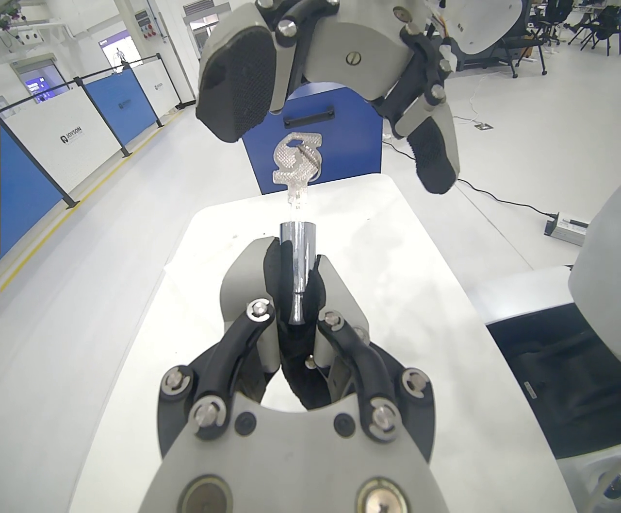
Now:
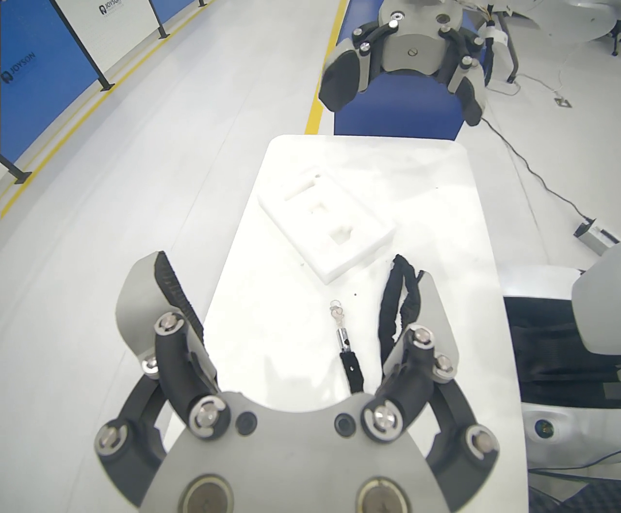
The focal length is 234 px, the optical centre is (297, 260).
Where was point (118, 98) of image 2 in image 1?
[82, 212]
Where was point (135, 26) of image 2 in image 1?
[97, 150]
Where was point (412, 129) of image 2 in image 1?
[335, 174]
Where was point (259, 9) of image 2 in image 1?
hidden
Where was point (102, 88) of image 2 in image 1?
[67, 206]
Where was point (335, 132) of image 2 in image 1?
[263, 194]
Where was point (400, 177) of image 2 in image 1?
[327, 218]
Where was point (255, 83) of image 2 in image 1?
[208, 177]
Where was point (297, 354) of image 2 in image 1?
hidden
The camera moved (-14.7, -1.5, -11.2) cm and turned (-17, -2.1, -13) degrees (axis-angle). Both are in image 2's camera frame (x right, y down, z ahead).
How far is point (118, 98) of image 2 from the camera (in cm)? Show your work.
Same point in image 1: (82, 212)
Lens distortion: too large to triangulate
Estimated depth ≈ 238.8 cm
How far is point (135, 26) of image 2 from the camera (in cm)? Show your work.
Same point in image 1: (97, 150)
Lens distortion: too large to triangulate
Estimated depth ≈ 266.3 cm
